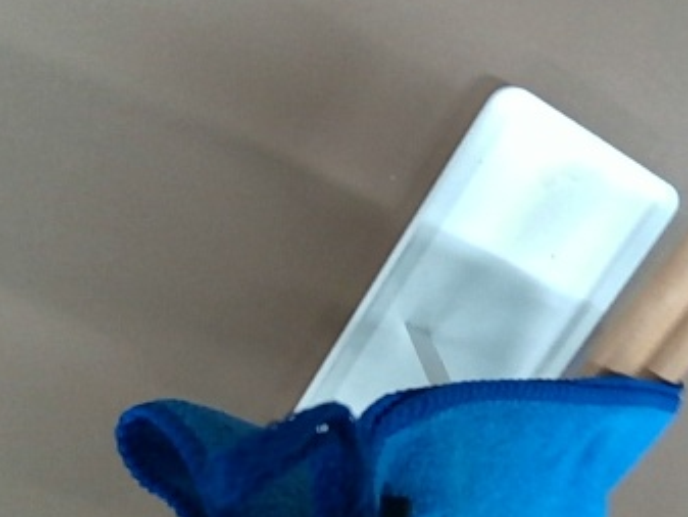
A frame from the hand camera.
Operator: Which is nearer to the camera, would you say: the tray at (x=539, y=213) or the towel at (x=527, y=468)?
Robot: the towel
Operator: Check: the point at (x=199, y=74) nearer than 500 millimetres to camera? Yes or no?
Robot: yes
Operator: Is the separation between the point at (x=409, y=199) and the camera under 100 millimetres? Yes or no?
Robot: no
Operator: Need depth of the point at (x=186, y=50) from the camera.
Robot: 323 millimetres
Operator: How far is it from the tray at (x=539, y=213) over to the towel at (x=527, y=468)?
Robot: 201 millimetres
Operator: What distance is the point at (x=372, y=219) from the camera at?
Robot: 357 millimetres
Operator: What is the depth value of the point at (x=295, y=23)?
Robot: 324 millimetres
